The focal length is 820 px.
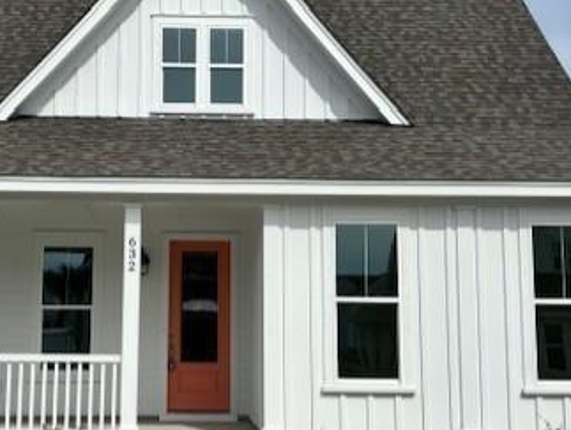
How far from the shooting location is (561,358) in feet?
32.2

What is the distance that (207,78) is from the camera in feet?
37.1

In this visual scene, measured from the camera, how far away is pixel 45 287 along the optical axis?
11239mm

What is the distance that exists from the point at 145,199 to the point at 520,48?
22.5ft

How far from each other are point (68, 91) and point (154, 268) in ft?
8.91

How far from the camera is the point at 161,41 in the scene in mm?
11325

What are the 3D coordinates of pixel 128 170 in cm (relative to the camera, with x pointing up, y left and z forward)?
(51, 180, 924)

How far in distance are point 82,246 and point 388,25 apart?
609cm

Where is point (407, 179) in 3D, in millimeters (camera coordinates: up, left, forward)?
(401, -1378, 9498)

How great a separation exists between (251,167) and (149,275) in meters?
2.72

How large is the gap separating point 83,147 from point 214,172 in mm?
1779

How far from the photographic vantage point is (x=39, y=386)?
36.0 feet

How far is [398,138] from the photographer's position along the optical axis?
35.2 feet

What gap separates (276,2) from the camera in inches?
448

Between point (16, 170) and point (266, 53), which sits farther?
point (266, 53)

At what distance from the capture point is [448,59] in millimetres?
12831

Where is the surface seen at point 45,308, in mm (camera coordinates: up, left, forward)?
(-1314, 3374, 11162)

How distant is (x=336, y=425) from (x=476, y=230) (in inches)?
111

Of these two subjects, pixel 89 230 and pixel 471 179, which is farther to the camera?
pixel 89 230

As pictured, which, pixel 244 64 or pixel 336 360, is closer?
pixel 336 360

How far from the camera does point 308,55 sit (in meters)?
11.4
